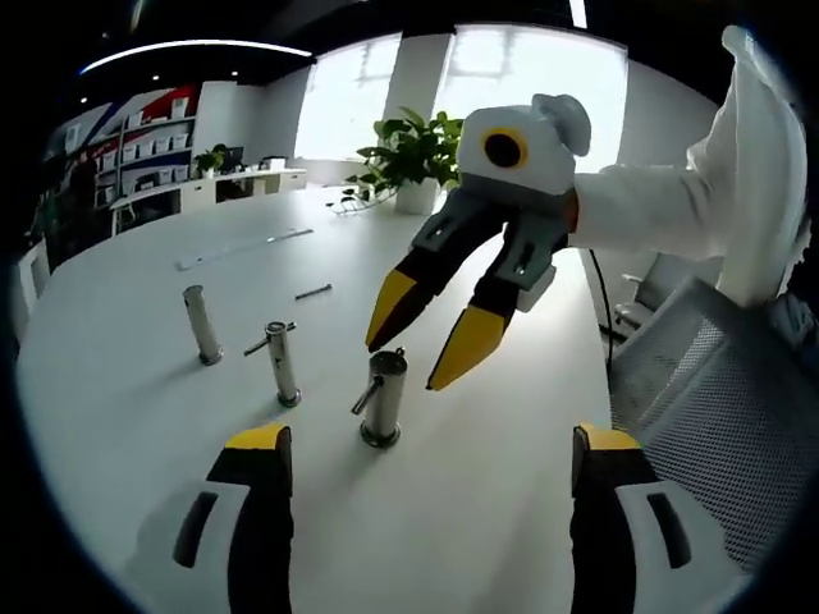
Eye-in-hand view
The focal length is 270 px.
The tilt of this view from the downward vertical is 60 deg.
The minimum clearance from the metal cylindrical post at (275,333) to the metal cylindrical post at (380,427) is 2.1 inches.
